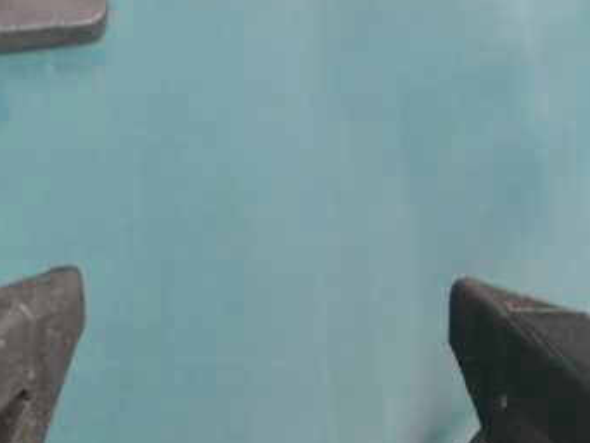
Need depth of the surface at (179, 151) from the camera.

0.294 m

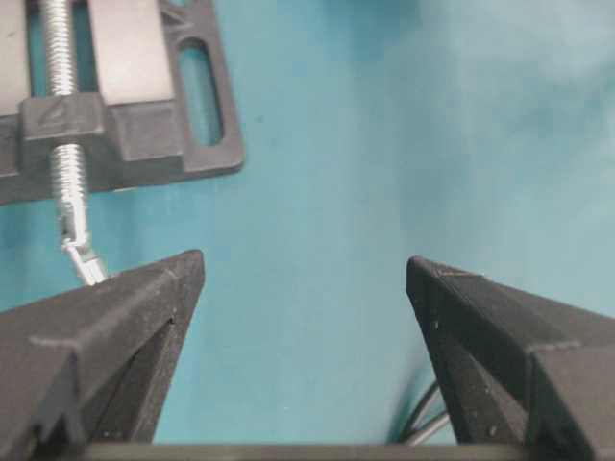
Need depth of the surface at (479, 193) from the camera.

0.343 m

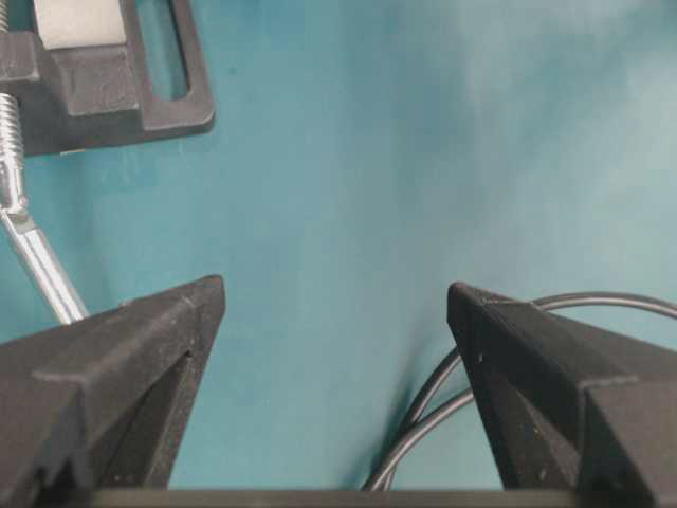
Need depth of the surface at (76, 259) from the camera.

0.272 m

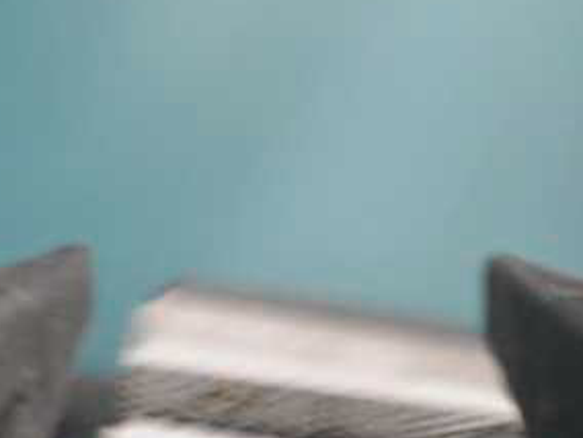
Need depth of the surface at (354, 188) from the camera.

0.381 m

